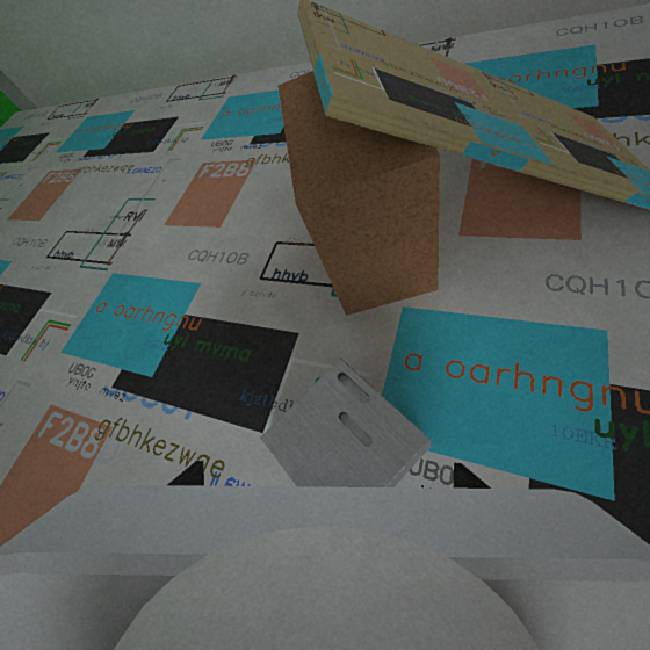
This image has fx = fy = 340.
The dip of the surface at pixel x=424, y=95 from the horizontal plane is 35 degrees.
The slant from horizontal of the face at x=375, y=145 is 0 degrees.
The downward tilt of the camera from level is 57 degrees.
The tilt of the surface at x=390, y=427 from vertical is 90 degrees.
